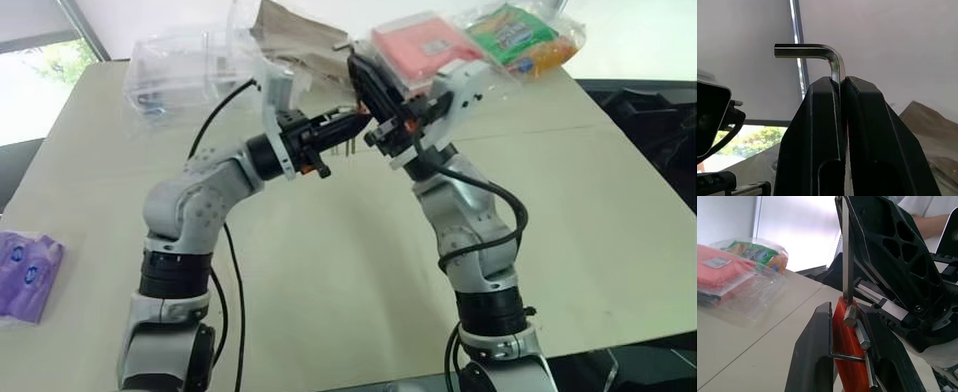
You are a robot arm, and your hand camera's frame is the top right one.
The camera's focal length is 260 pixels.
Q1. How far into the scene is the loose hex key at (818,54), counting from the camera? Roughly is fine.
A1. 4 inches

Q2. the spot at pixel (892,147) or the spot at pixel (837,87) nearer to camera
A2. The spot at pixel (892,147)

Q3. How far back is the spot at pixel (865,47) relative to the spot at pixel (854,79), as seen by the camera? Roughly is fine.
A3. 22 inches

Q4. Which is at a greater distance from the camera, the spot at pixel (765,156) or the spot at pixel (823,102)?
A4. The spot at pixel (765,156)

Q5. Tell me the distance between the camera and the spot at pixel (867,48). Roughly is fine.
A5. 26 inches

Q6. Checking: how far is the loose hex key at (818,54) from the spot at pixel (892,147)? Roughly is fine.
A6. 2 inches

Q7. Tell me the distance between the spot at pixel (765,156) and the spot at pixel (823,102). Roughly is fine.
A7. 22 inches

